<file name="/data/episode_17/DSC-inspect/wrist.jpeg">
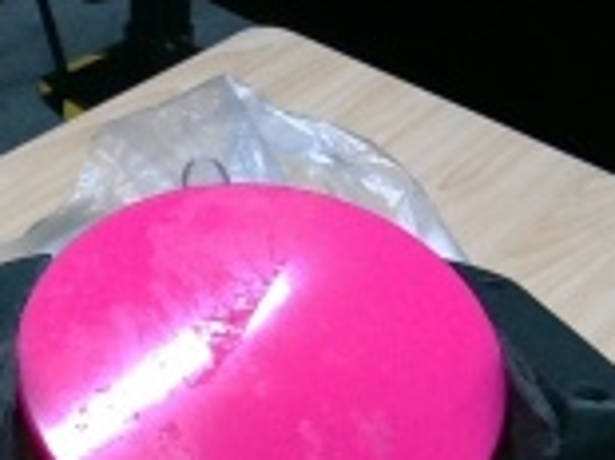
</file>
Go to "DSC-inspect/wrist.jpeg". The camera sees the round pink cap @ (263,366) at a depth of 8 centimetres.
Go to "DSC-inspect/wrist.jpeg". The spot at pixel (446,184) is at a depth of 49 centimetres.
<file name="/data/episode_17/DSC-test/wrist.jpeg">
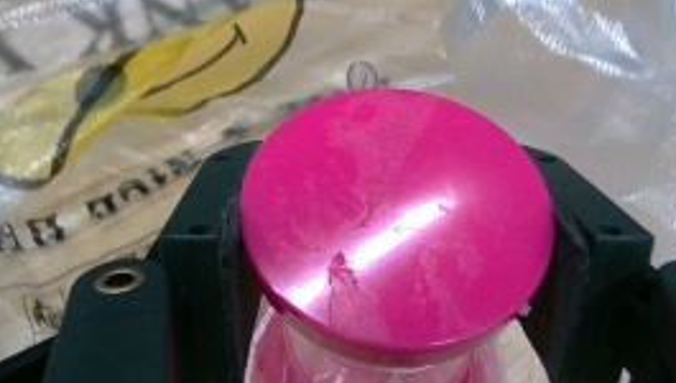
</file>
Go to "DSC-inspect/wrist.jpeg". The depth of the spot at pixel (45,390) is 7 centimetres.
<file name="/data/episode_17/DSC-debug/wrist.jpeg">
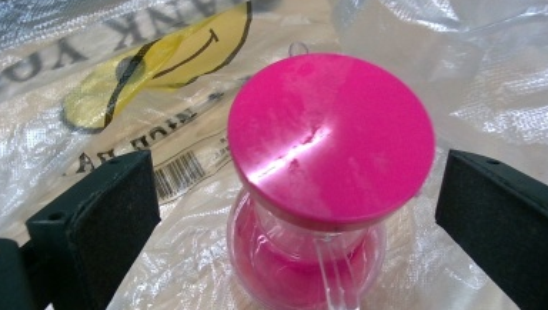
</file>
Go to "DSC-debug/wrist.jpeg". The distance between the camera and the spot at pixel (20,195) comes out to 15 centimetres.
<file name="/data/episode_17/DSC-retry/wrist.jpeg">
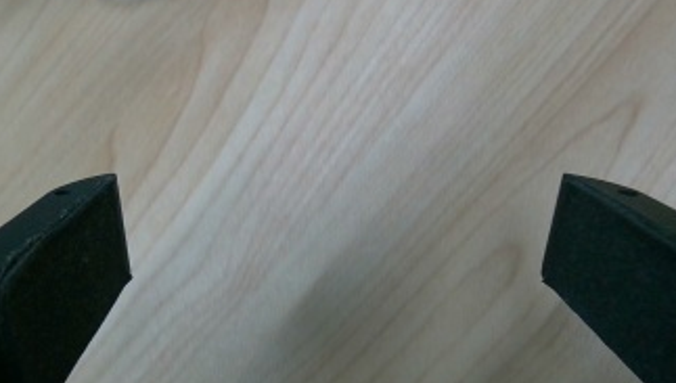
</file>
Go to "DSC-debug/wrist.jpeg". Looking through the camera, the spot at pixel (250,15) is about 22 centimetres away.
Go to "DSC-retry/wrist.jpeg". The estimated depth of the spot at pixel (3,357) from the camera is 6 centimetres.
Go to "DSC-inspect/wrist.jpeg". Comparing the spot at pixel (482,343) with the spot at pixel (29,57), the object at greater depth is the spot at pixel (29,57).
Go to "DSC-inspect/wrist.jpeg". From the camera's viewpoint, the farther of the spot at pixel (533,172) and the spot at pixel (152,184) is the spot at pixel (533,172).
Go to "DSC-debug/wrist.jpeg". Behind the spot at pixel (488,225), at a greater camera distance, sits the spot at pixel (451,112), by 4 centimetres.
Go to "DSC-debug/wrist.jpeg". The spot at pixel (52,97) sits 16 centimetres from the camera.
